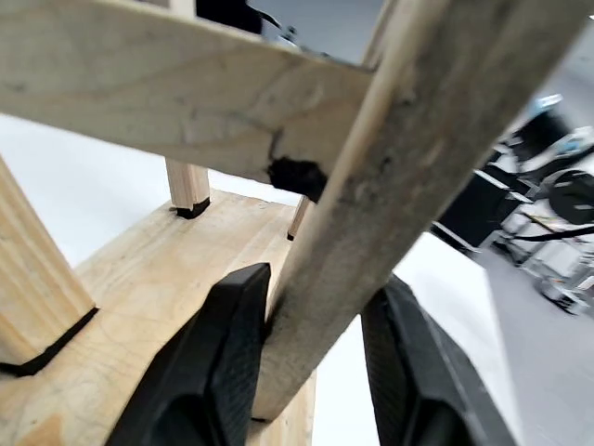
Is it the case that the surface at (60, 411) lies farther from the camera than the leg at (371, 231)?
yes

